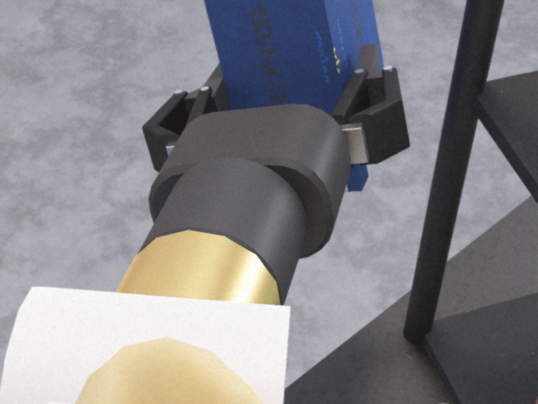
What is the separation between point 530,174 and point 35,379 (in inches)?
12.83

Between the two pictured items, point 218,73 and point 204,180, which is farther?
point 218,73

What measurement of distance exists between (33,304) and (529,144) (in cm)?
32.6

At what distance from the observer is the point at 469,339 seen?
0.806 meters

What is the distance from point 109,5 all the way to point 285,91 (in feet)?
5.292

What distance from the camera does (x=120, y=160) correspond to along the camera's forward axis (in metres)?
1.887

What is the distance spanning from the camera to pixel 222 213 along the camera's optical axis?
45.9cm

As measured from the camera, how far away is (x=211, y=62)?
2067 mm

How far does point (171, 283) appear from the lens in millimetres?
418

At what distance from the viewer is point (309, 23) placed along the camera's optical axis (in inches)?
23.50

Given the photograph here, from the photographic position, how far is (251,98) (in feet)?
2.074

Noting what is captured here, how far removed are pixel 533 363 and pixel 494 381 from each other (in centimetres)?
3.3

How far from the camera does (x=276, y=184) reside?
49.0 cm

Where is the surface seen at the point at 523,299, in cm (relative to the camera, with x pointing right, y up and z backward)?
(18.6, -7.1, -83.2)

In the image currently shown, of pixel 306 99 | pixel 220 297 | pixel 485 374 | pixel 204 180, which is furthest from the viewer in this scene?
pixel 485 374

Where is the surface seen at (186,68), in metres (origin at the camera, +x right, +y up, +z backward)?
(-0.149, 0.240, -2.053)

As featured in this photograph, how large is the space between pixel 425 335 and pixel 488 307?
0.055 metres

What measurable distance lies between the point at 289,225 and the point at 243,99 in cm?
16.8

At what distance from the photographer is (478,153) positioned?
1924 mm

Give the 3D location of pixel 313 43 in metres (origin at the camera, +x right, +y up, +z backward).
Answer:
(0.023, 0.084, -0.603)

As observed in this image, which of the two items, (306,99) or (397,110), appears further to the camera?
(306,99)

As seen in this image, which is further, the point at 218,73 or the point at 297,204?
the point at 218,73

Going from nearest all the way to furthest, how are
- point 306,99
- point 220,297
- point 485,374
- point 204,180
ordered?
point 220,297 → point 204,180 → point 306,99 → point 485,374
